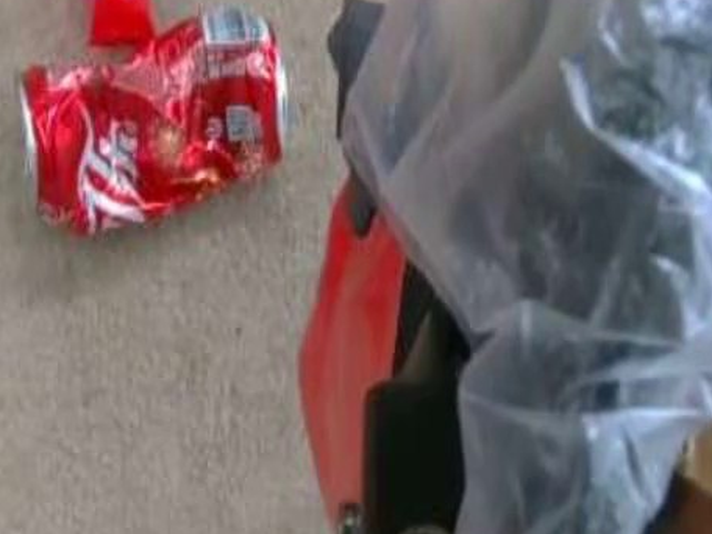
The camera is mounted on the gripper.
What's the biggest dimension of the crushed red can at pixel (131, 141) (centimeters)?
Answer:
Estimated 12.5 cm.
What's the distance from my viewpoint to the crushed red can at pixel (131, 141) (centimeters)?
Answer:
Roughly 37.7 cm.
